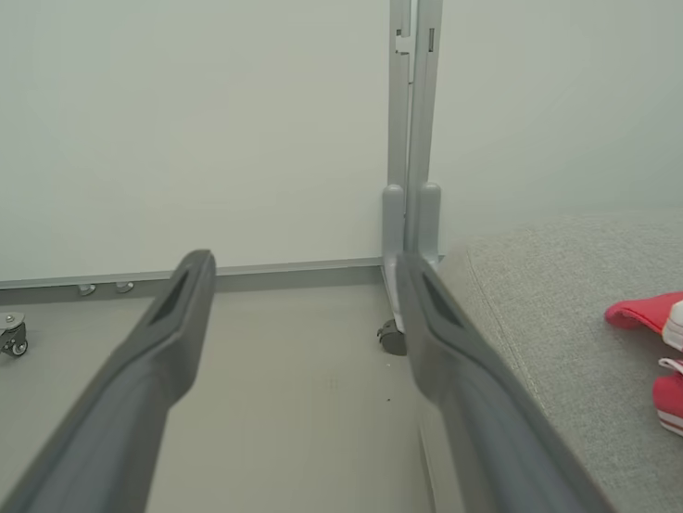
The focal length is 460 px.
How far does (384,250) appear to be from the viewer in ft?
2.921

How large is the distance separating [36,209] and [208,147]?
1.193 ft

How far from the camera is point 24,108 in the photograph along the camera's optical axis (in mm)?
697

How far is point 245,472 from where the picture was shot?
63.3cm

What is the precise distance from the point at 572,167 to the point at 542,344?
0.582 meters

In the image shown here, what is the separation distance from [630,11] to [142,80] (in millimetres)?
765

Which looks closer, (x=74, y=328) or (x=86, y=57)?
(x=86, y=57)

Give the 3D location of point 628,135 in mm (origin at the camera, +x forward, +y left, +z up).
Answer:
(813, -486, 206)

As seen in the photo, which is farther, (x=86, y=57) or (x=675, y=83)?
(x=675, y=83)

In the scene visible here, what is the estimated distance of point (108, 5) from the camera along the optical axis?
63.1cm

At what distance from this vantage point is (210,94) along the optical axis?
72.0cm

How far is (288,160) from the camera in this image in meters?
0.795

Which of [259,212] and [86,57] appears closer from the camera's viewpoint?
[86,57]

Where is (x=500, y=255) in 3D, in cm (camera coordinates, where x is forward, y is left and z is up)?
(46.2, -15.3, 0.1)

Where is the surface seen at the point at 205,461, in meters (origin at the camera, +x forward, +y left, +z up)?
(0.647, 0.194, -0.292)

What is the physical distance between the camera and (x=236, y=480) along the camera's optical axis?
62.5 cm

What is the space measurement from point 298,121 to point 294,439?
50.1 centimetres

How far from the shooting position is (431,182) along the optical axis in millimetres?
835

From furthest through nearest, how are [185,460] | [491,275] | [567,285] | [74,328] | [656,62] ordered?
1. [74,328]
2. [656,62]
3. [185,460]
4. [491,275]
5. [567,285]

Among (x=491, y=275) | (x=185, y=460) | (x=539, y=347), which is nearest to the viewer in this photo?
(x=539, y=347)

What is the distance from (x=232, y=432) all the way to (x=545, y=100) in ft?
2.378

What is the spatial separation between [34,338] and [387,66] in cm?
84.6

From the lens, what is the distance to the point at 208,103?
728 mm
